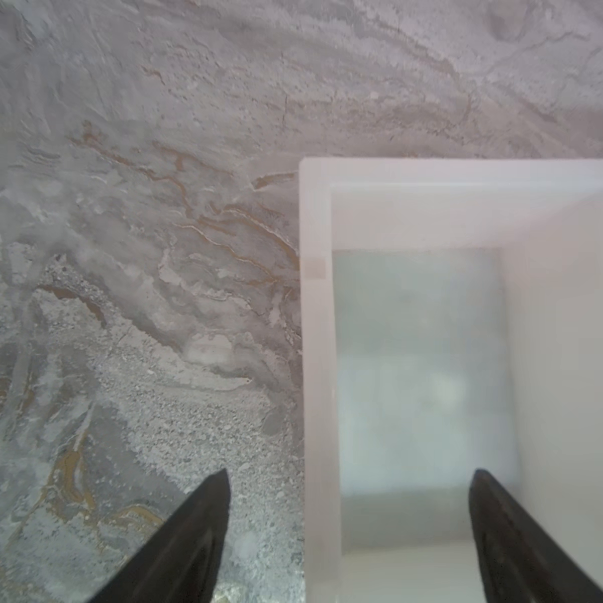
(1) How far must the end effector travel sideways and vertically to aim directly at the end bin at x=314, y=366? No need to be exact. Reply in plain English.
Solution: For a straight-on approach to the end bin at x=314, y=366, shift the end effector 1 centimetre to the left and 2 centimetres up.
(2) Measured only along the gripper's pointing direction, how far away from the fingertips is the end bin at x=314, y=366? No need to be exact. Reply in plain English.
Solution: Moving straight along its axis, the tool tip reaches the level of the end bin at x=314, y=366 after 2 centimetres.
